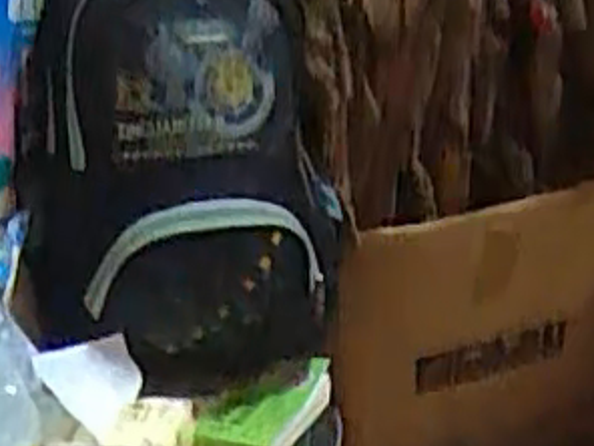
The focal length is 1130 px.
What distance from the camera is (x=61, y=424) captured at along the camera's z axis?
83.6 centimetres

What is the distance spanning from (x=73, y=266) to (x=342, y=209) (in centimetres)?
25.6

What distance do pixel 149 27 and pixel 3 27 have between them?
12.6 centimetres

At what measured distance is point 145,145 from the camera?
89.9cm

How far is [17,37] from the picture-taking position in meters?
0.963

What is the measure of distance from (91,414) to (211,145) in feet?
0.793

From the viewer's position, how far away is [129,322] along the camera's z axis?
0.950m

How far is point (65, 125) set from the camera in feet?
3.101

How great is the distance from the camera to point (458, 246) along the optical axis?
3.838 ft

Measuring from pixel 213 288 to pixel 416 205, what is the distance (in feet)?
1.421

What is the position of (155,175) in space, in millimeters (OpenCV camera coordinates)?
(-114, -38, 908)

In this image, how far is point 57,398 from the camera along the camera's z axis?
2.756 feet

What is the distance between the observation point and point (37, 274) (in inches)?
40.71

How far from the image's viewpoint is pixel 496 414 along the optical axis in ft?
4.462

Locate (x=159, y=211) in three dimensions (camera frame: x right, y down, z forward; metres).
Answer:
(-0.108, -0.009, 0.884)

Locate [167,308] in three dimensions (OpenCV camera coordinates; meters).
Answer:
(-0.106, 0.070, 0.919)

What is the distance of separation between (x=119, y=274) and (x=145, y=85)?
159 millimetres
